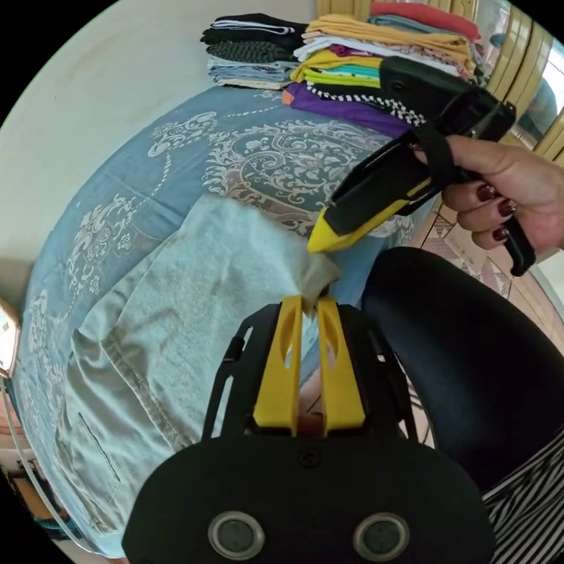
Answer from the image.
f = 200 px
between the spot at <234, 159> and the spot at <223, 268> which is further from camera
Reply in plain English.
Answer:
Comparing the spot at <234, 159> with the spot at <223, 268>, the object at greater depth is the spot at <234, 159>.
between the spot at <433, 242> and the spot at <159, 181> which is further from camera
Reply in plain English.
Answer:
Comparing the spot at <433, 242> with the spot at <159, 181>, the object at greater depth is the spot at <433, 242>.
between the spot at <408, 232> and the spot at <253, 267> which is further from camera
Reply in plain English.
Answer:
Comparing the spot at <408, 232> with the spot at <253, 267>, the object at greater depth is the spot at <408, 232>.
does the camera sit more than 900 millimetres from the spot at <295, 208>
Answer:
No.
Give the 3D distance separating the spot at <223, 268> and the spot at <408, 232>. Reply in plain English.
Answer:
Taking depth into account, the spot at <223, 268> and the spot at <408, 232> are 473 millimetres apart.
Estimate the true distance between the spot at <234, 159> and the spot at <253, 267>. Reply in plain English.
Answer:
The spot at <234, 159> and the spot at <253, 267> sit about 433 millimetres from each other.
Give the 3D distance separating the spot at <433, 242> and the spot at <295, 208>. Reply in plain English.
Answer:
The straight-line distance between the spot at <433, 242> and the spot at <295, 208> is 1450 millimetres.
